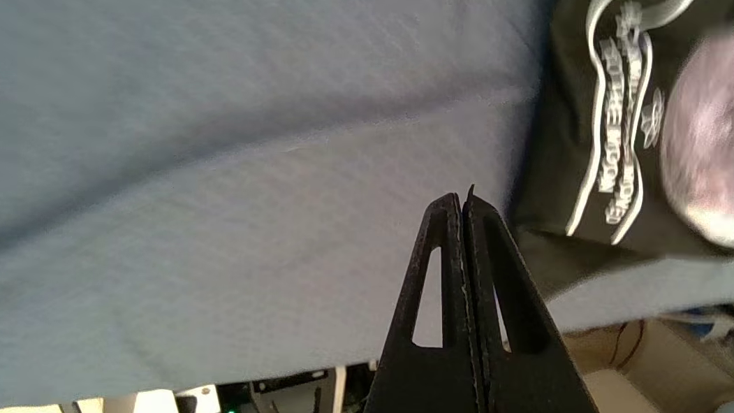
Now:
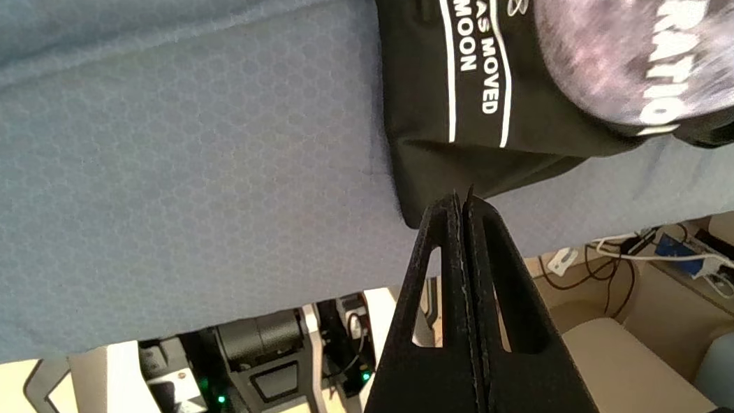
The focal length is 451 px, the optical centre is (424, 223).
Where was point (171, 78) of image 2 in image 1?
[353, 160]
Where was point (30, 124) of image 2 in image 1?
[229, 194]
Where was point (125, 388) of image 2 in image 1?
[152, 401]
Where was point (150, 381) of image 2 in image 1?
[176, 395]
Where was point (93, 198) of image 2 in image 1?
[259, 260]
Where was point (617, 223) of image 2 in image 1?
[679, 302]
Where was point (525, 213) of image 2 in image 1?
[608, 291]
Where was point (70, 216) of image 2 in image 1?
[235, 274]
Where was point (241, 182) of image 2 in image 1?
[384, 253]
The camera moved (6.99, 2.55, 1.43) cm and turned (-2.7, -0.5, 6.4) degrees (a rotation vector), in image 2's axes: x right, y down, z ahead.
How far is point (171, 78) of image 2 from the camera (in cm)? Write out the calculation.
In image 1: (353, 160)
Lens distortion: small
With the camera's turn undone = (353, 160) rotated by (2.7, 0.5, -6.4) degrees = (349, 146)
Shift in x = 349 - 171 = 178 px
Pixels from centre = 349 - 424 = -75 px
Depth = (focal length * move right - pixels from centre * move ahead) / shift = (451 * 6.99 - (-75) * 1.43) / 178 = (3152.49 - (-107.25)) / 178 = 3259.74 / 178 = 18.3 cm
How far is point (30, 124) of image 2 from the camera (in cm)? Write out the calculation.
In image 1: (229, 194)
Lens distortion: too large to triangulate
Depth by eye: about 16.5 cm
